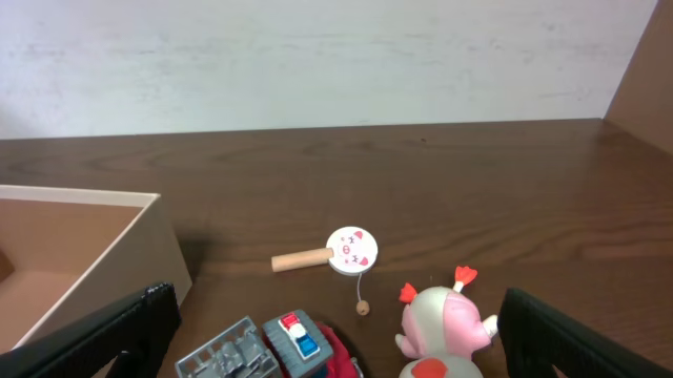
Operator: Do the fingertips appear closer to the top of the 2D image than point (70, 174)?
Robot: No
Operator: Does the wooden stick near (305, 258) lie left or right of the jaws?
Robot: Left
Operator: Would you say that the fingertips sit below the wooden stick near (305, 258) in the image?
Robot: Yes
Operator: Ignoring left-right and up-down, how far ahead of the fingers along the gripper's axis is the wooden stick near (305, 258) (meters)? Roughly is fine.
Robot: Roughly 0.19 m
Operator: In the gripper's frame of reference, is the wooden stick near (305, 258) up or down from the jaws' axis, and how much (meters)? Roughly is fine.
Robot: Down: 0.12 m
